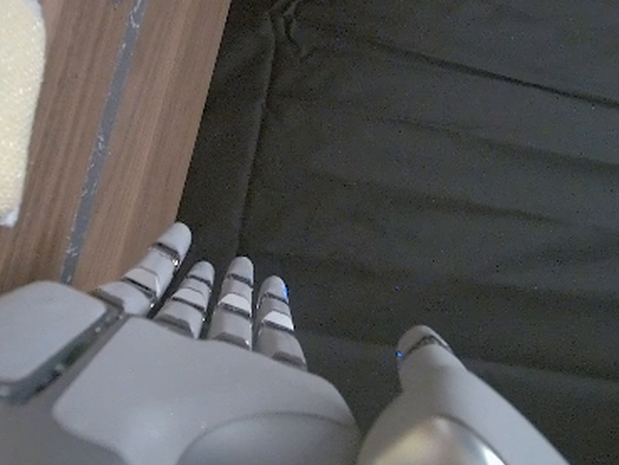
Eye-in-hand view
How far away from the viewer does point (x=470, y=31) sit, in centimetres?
Roughly 58.5cm.
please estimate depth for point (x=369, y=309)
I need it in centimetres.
Roughly 53.3cm.
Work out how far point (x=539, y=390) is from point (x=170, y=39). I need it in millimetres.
Roughly 631mm.
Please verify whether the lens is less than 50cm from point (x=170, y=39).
Yes.
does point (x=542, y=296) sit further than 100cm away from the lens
No.
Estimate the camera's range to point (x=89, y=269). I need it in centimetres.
Roughly 24.7cm.
